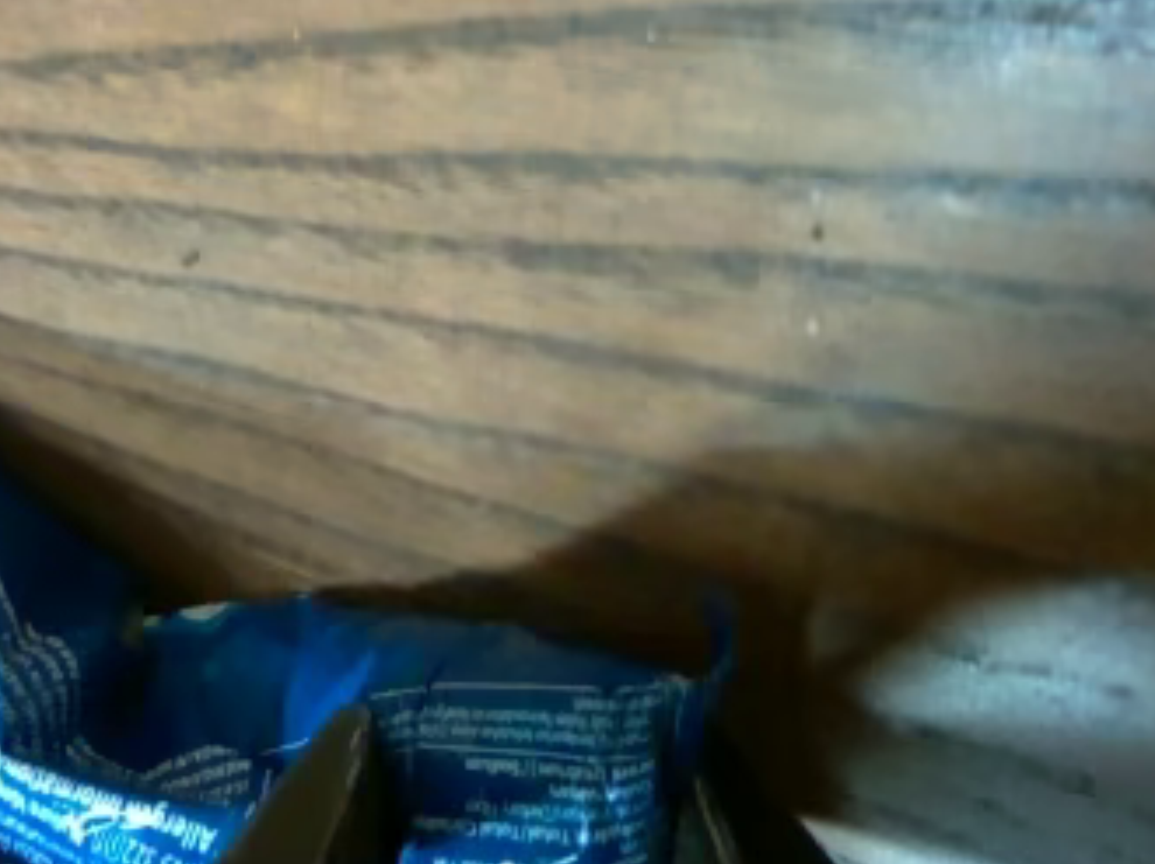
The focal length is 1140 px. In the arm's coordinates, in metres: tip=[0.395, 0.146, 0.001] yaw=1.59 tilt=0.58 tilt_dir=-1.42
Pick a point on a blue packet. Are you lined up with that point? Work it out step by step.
Blue packet: pixel (57, 739)
Going straight down, the gripper lands at: (522, 771)
Offset right in the image ≈ -0.052 m
Offset up in the image ≈ -0.019 m (measured in the arm's xy plane; from this camera angle, the point appears above the landing spot)
Image right, in the arm's axes = (cos(yaw), sin(yaw)) = (cos(1.59), sin(1.59)) = (-0.019, 1.000)
Image up, in the arm's axes = (-sin(yaw), cos(yaw)) = (-1.000, -0.019)
Move = offset right * image right + offset up * image up = -0.052 * (-0.019, 1.000) + (-0.019) * (-1.000, -0.019) = (0.020, -0.052) m
Goal = tip + move = (0.395, 0.146) + (0.020, -0.052) = (0.415, 0.094) m
Length of the move = sqrt(0.020^2 + (-0.052)^2) = 0.056 m
Lined up (within 0.02 m)? 0.056 >= 0.02, so no
